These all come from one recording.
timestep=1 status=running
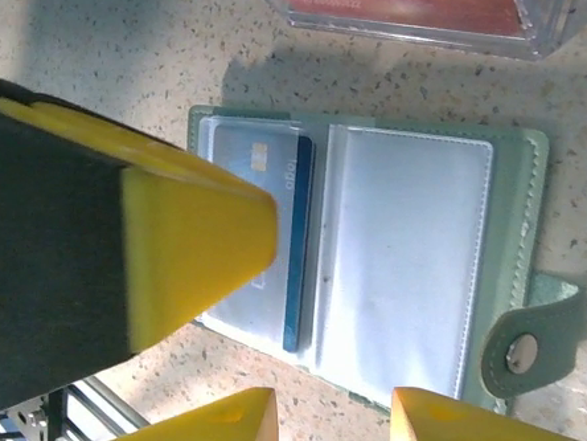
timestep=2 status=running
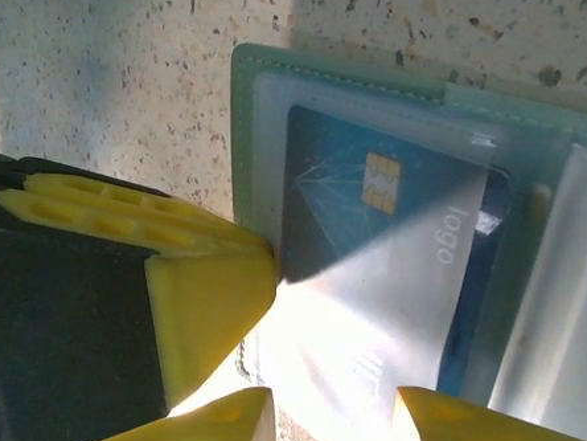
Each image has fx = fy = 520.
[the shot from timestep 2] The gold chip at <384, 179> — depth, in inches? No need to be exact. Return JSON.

{"answer_in": 4}

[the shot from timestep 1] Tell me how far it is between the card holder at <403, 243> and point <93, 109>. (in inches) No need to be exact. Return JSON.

{"answer_in": 9}

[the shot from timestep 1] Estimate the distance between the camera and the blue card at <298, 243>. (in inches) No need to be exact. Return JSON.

{"answer_in": 8}

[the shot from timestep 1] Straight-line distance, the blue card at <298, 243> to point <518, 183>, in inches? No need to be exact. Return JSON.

{"answer_in": 3}

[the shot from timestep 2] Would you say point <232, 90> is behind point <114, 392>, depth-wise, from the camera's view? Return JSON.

{"answer": true}

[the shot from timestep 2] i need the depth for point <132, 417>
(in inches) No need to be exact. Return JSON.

{"answer_in": 4}

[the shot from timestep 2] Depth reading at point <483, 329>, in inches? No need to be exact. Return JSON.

{"answer_in": 4}

